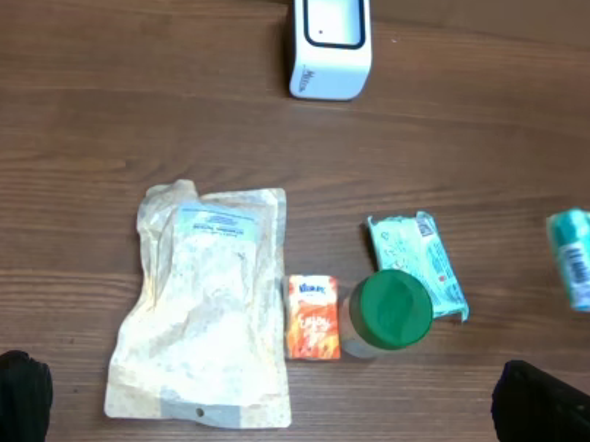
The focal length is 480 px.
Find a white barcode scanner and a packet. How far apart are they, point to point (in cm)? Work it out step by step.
White barcode scanner: pixel (329, 48), depth: about 52.2 cm
Packet: pixel (406, 239), depth: about 49.5 cm
Difference in the image plane: about 22.3 cm
Depth difference = 52.2 - 49.5 = 2.7 cm
Total distance = sqrt(difference in the image plane^2 + depth difference^2) = sqrt(22.3^2 + 2.7^2) = 22.5 cm
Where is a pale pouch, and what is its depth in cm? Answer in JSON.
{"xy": [196, 362], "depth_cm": 40.4}
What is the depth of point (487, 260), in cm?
53.1
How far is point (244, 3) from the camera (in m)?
0.61
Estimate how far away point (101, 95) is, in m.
0.52
